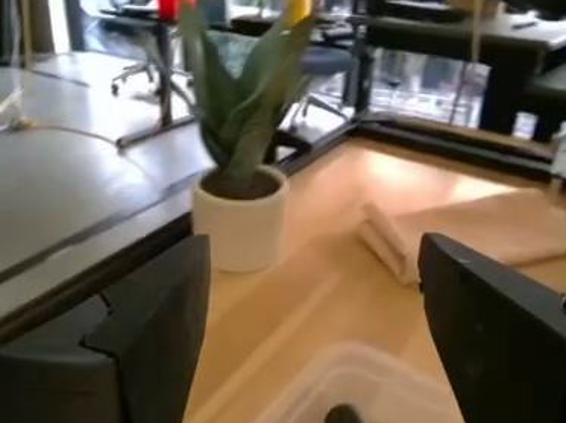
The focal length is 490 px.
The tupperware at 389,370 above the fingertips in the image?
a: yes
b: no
b
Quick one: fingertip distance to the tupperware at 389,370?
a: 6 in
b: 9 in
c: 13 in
b
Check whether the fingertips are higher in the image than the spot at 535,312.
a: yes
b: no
a
